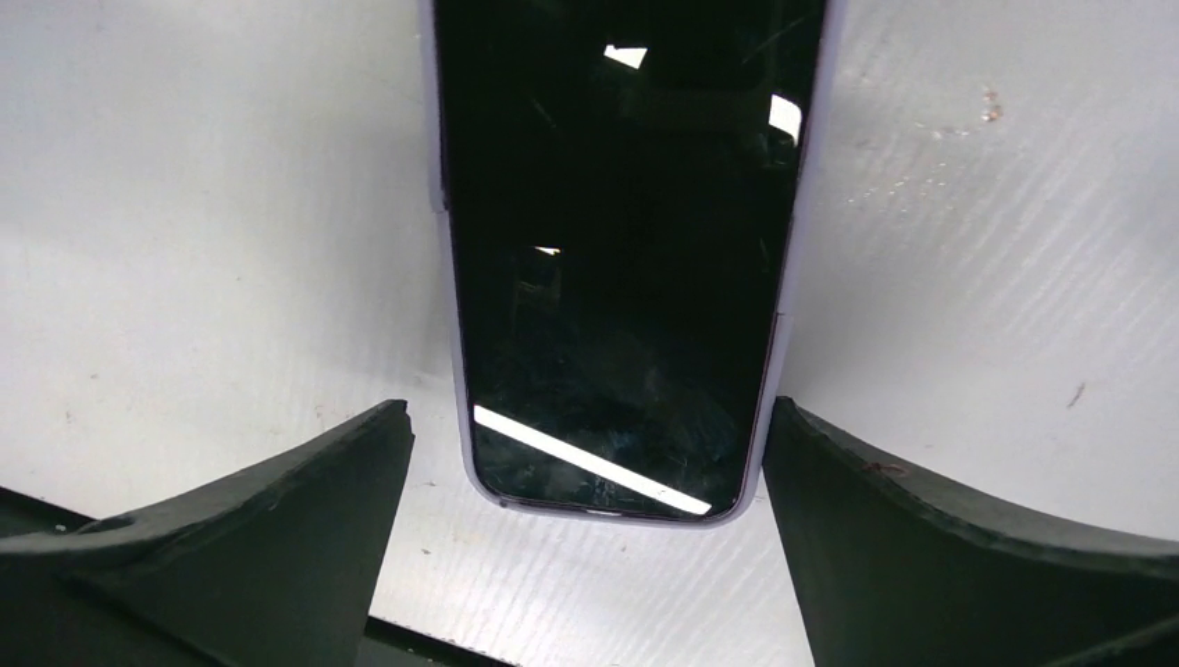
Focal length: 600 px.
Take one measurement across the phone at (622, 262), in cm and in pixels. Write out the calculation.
Real size ≈ 7.8 cm
Opposite edges: (445, 262), (795, 262)
Apparent size = 795 - 445 = 350 px
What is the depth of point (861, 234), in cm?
13.2
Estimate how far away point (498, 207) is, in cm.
12.8
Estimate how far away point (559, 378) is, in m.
0.146
